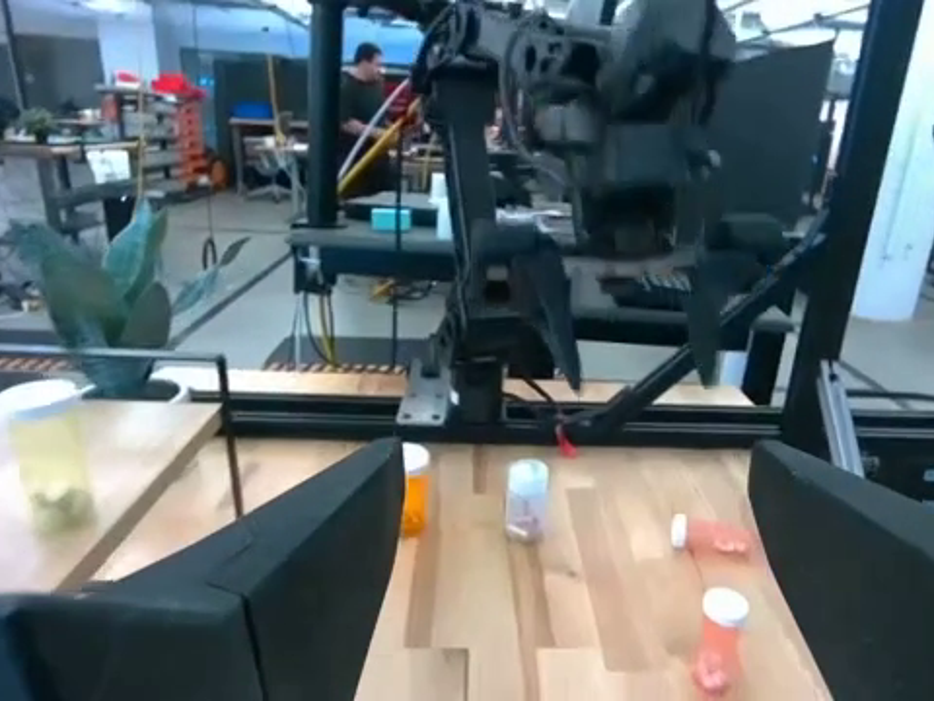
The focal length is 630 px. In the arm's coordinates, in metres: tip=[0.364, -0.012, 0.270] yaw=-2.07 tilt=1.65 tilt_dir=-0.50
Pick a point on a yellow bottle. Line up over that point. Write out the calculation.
Yellow bottle: pixel (39, 402)
Going straight down, the gripper lands: below the picture
Offset right in the picture ≈ -0.201 m
Offset up in the picture ≈ 0.134 m
Picture right, in the arm's axes = (cos(yaw), sin(yaw)) = (cos(-2.07), sin(-2.07)) = (-0.479, -0.878)
Picture up, in the arm's axes = (-sin(yaw), cos(yaw)) = (0.878, -0.479)
Move = offset right · picture right + offset up · picture up = -0.201 · (-0.479, -0.878) + 0.134 · (0.878, -0.479) = (0.214, 0.112) m
Target = tip + move = (0.364, -0.012) + (0.214, 0.112) = (0.578, 0.100) m
Distance to move = √(0.214² + 0.112²) = 0.242 m
Already lined up (within 0.02 m)? 0.242 ≥ 0.02, so no
